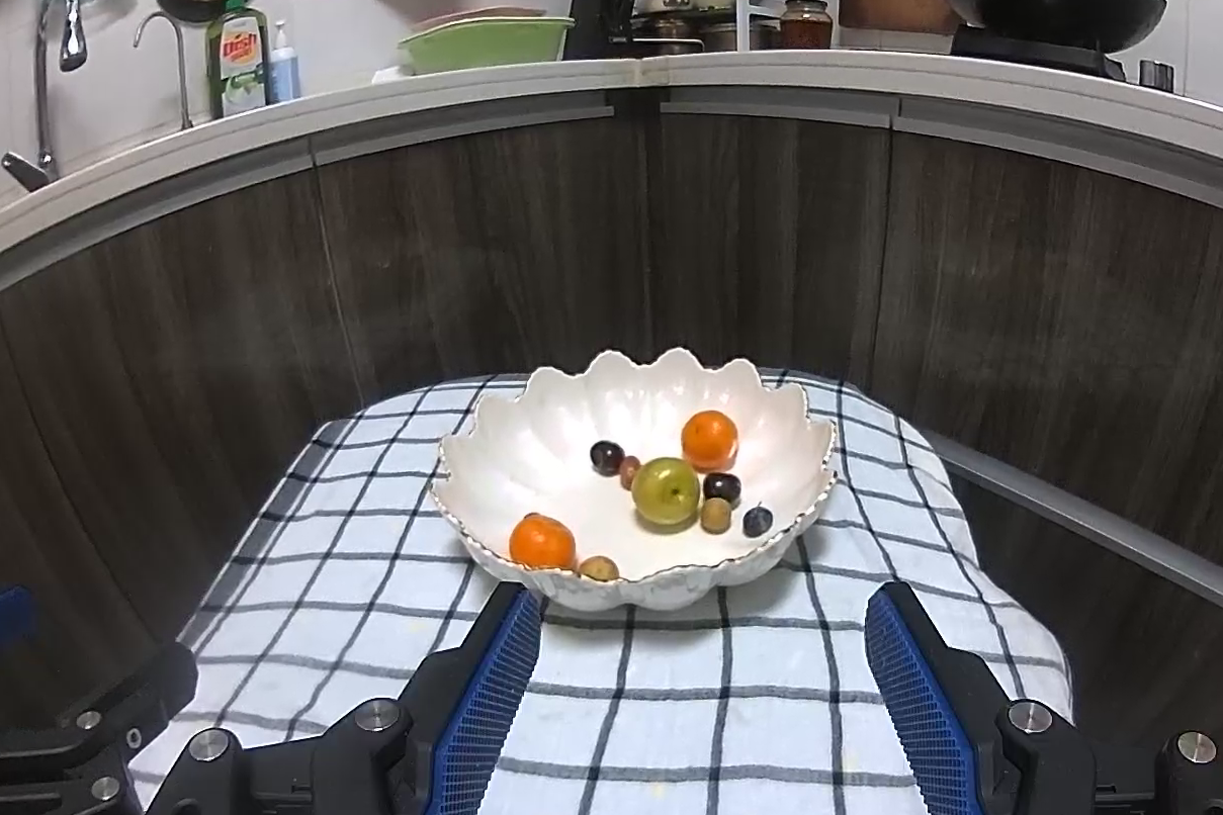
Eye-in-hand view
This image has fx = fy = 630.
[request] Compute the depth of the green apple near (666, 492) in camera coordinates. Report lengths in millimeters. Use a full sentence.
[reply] From the viewpoint of this photo, the green apple near (666, 492) is 422 millimeters away.
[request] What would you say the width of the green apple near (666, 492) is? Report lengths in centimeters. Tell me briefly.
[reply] Measured across, the green apple near (666, 492) comes to 4.7 centimeters.
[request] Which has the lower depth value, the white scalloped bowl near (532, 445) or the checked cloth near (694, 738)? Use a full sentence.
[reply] Checking the white scalloped bowl near (532, 445) against the checked cloth near (694, 738), the one with less depth is the checked cloth.
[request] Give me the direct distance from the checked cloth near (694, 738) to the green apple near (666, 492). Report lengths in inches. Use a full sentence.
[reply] The direct distance between the checked cloth near (694, 738) and the green apple near (666, 492) works out to 6.8 inches.
